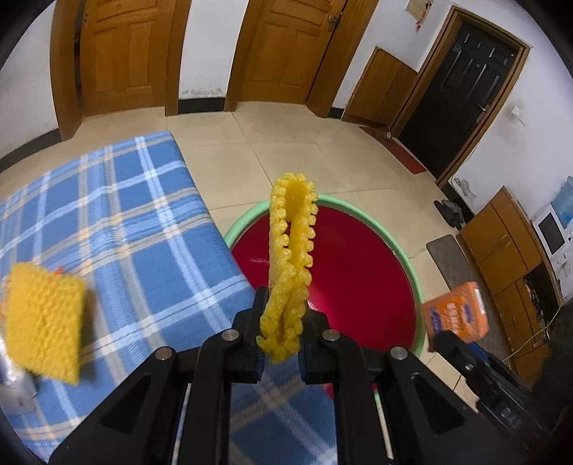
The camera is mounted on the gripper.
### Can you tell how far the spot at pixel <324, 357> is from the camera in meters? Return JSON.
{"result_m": 0.07}

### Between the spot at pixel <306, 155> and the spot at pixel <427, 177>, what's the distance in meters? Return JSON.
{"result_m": 1.42}

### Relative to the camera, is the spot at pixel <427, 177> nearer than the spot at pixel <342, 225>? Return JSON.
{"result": false}

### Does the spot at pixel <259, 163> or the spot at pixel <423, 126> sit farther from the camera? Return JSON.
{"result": "spot at pixel <423, 126>"}

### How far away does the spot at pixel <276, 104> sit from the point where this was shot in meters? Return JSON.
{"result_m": 1.77}

